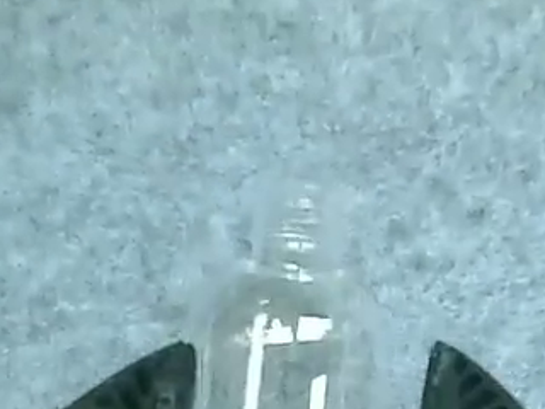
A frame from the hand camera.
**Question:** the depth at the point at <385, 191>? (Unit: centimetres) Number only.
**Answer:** 17.1

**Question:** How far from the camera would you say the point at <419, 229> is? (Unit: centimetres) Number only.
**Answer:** 17.2

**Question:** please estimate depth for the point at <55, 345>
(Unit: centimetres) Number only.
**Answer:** 16.8

